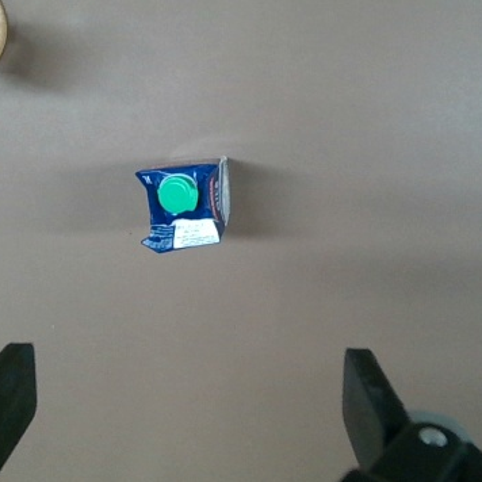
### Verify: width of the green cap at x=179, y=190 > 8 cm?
No

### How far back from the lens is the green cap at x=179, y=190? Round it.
Roughly 0.44 m from the viewpoint.

